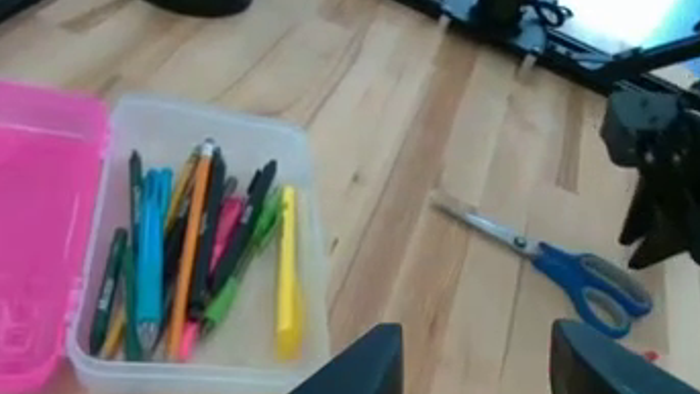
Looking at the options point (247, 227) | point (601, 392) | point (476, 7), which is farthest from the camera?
point (476, 7)

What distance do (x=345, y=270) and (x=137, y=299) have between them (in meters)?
0.145

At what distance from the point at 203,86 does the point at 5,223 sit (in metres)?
0.203

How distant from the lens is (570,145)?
0.662 metres

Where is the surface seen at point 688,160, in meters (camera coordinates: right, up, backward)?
(0.222, 0.025, -0.413)

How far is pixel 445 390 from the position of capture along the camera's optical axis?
0.408 m

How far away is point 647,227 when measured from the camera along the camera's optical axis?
0.498 meters

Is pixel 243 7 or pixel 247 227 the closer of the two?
pixel 247 227

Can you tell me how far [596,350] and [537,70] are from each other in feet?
2.353

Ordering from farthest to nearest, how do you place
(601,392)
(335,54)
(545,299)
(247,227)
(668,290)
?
(335,54) > (668,290) > (545,299) > (247,227) > (601,392)

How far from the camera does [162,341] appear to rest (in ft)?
1.202

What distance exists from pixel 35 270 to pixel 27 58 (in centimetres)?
20.6

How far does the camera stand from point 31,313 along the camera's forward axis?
1.216 feet

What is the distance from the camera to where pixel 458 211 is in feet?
1.750

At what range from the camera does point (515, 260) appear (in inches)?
20.23

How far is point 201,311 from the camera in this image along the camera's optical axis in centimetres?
37.8

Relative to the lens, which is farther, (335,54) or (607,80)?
(607,80)

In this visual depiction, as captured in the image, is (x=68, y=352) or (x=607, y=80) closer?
(x=68, y=352)

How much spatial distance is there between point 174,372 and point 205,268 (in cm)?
7.8

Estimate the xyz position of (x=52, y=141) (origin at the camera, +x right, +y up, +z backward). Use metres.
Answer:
(-0.196, 0.036, -0.465)

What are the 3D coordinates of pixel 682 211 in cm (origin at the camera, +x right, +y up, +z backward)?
(22.0, -0.9, -41.5)

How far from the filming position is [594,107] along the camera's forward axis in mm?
736

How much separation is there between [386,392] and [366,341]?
0.015 m
